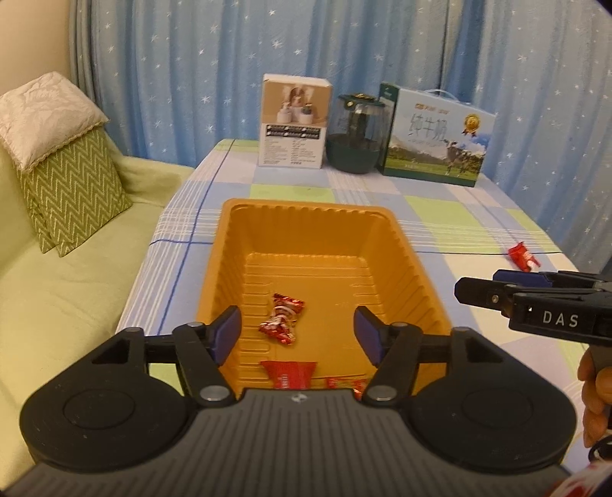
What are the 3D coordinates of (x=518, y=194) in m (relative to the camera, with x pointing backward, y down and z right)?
(-0.788, -0.172, 0.779)

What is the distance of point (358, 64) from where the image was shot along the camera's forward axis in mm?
744

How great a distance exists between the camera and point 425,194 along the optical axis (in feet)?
1.844

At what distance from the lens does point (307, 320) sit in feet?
0.966

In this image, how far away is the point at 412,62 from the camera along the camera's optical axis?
2.015ft

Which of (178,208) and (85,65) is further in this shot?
(85,65)

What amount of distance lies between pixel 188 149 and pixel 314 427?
1.194m

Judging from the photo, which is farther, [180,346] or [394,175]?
[394,175]

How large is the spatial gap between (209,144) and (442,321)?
3.314ft

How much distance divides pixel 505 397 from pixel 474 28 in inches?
37.24

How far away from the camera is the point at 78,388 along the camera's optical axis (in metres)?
0.049

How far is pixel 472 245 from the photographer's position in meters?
0.434

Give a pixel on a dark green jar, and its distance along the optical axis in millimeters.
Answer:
(358,134), 568 millimeters

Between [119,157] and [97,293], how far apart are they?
2.100 ft

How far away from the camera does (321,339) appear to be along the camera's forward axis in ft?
0.906

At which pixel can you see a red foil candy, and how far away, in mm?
(281, 319), 270 mm

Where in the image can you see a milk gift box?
(436,142)

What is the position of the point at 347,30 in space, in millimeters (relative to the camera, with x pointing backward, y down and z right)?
(-662, -623, 142)

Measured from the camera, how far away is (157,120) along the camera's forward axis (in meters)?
0.996

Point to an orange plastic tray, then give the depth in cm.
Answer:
(245, 229), 34.8 cm

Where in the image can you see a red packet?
(522, 256)

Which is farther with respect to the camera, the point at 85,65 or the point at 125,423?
the point at 85,65

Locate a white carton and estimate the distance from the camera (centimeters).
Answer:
(293, 126), 54.0 centimeters
